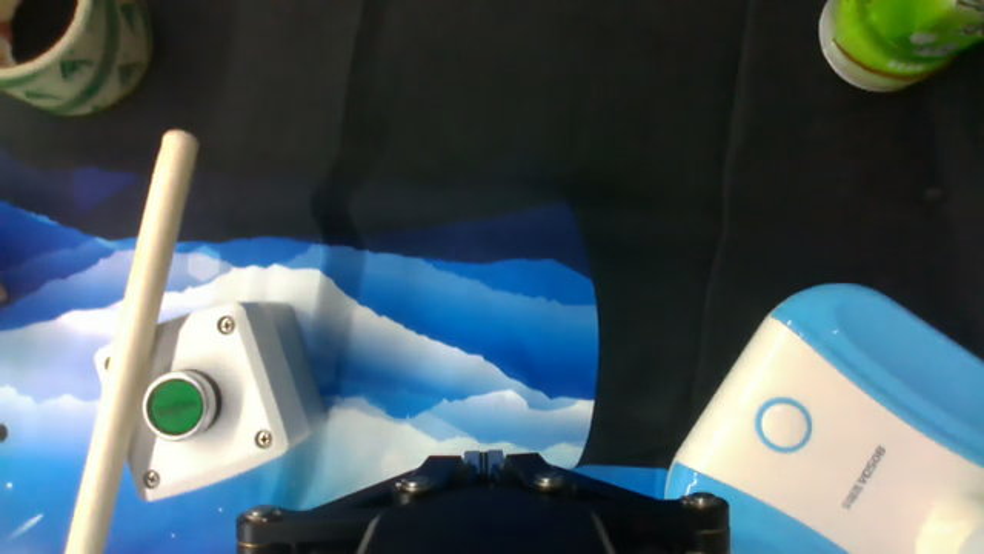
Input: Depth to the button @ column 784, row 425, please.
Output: approximately 34.2 cm
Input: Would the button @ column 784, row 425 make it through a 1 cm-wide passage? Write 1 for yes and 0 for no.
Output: 0
